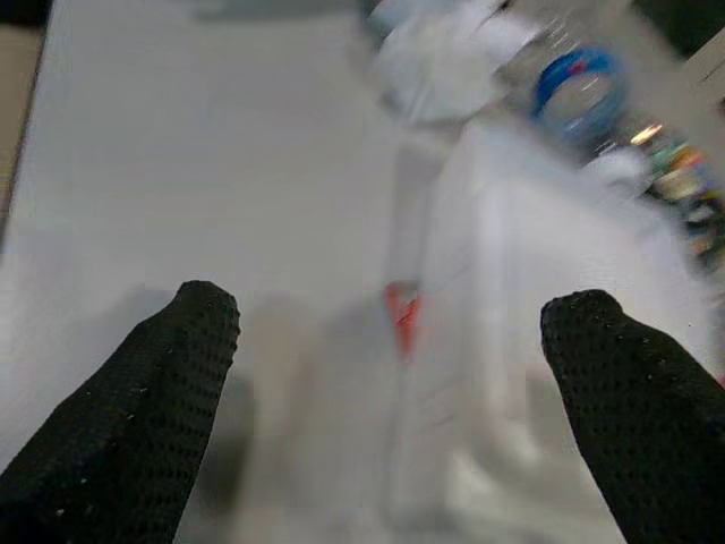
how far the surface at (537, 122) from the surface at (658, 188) Best guess: 7.9 cm.
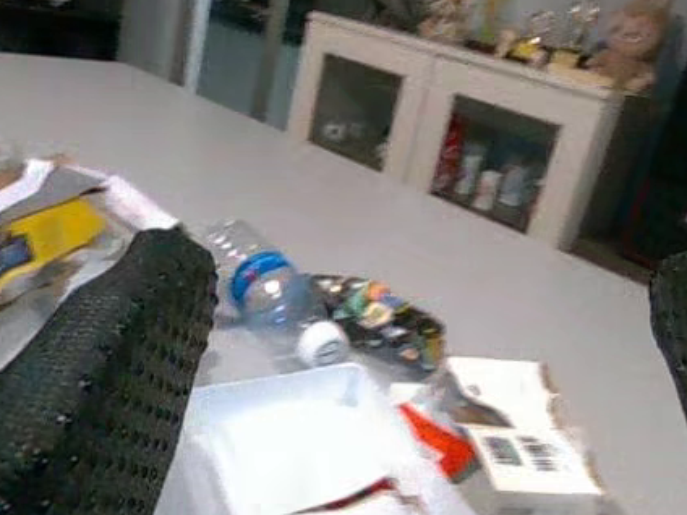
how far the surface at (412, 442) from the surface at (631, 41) Best guess: 116.0 cm.
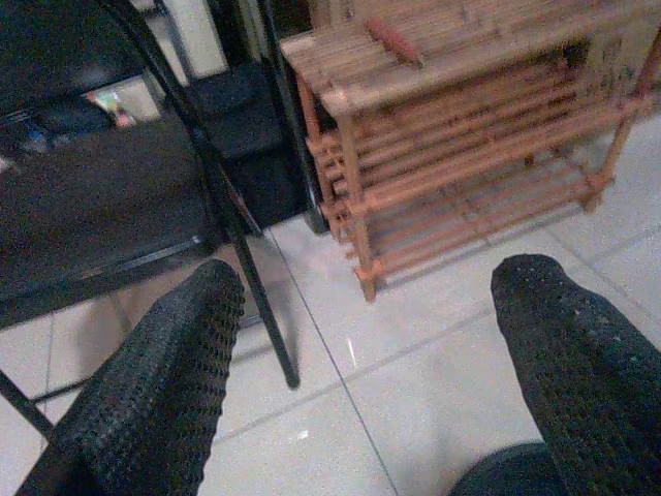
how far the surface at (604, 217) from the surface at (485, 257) Best guess: 28.1 cm.
